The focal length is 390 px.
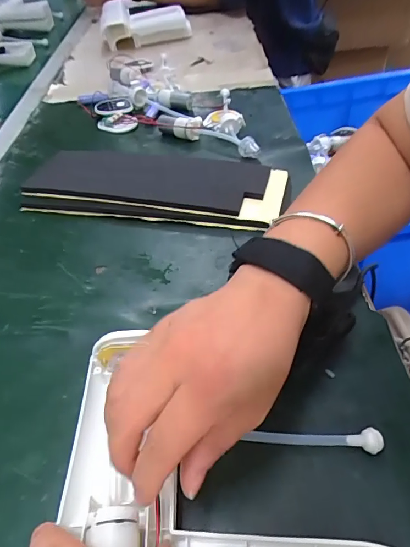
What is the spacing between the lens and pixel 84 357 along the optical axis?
0.986 feet

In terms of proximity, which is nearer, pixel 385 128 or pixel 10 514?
pixel 10 514

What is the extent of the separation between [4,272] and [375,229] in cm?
33.4

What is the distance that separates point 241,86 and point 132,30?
1.071 ft

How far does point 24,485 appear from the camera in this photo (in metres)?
0.243

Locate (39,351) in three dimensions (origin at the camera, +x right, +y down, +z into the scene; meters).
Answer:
(-0.132, 0.062, 0.307)

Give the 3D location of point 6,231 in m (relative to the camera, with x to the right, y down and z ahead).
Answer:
(-0.217, -0.046, 0.422)

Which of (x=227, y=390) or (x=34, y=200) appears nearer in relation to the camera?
(x=227, y=390)

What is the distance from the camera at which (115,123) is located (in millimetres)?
573

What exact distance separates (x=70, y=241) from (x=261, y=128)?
1.045 feet

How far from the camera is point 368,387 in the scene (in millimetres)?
277

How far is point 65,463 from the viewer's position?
9.94 inches

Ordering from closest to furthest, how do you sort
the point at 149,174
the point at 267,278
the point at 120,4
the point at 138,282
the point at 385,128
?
1. the point at 267,278
2. the point at 385,128
3. the point at 138,282
4. the point at 149,174
5. the point at 120,4

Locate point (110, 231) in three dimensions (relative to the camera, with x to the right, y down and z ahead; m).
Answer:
(-0.101, -0.045, 0.412)

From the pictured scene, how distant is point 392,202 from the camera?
0.285 m

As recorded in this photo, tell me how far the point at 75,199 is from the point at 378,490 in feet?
1.279

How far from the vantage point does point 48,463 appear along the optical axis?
0.252 metres

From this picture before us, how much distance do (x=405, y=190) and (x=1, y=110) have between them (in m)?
0.942

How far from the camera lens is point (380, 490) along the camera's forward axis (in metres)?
0.230

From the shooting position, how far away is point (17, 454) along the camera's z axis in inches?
10.15

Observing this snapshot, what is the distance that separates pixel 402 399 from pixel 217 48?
0.804 m

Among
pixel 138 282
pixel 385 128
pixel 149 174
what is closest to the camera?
pixel 385 128

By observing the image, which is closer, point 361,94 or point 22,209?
point 22,209
